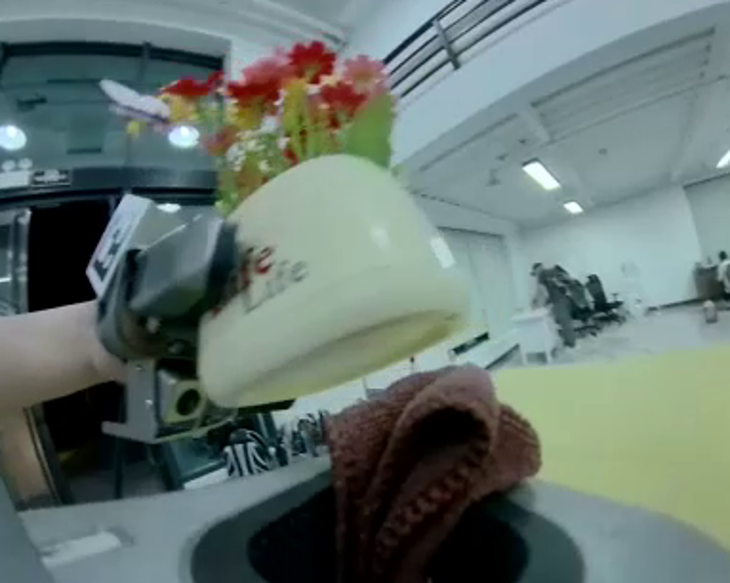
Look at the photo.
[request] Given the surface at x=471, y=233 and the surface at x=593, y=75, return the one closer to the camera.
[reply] the surface at x=593, y=75
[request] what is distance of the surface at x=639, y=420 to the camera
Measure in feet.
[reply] 1.0 ft
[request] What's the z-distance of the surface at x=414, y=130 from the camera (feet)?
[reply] 7.9 ft
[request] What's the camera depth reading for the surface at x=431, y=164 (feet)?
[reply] 10.3 ft
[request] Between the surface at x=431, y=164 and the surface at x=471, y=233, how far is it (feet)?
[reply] 8.0 ft
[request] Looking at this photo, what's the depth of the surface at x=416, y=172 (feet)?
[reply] 10.7 ft
